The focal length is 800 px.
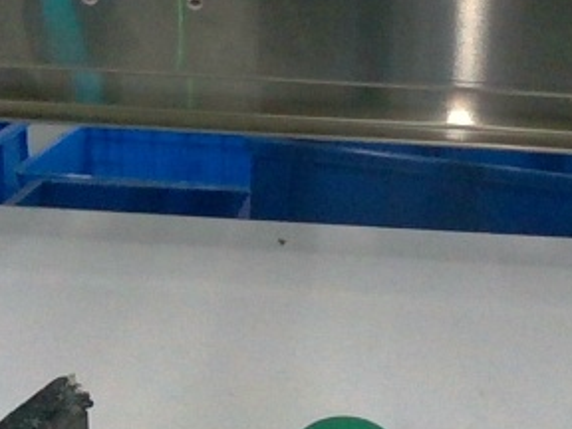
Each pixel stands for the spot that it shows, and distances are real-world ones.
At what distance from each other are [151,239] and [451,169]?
356 millimetres

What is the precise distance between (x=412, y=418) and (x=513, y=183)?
44.2 cm

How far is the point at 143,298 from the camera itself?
447 mm

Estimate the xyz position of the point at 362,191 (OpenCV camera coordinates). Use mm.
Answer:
(76, -22, 773)

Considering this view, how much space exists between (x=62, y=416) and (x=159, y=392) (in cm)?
29.9

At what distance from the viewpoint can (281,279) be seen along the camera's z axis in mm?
463

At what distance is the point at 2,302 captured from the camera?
1.464ft

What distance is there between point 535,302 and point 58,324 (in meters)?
0.261

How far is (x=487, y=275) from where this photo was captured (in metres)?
0.464

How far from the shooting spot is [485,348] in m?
0.407

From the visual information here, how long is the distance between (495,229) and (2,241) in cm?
46.8

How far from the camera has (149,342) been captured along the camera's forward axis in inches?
16.32

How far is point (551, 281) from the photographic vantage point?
460mm

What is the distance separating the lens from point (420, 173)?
2.487 feet

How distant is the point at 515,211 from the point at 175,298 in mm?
434

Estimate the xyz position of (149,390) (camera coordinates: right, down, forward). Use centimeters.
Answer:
(-6.4, 8.4, 38.5)

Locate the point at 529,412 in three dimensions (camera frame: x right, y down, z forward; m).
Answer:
(0.115, 0.093, 0.366)

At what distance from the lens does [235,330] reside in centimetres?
42.1
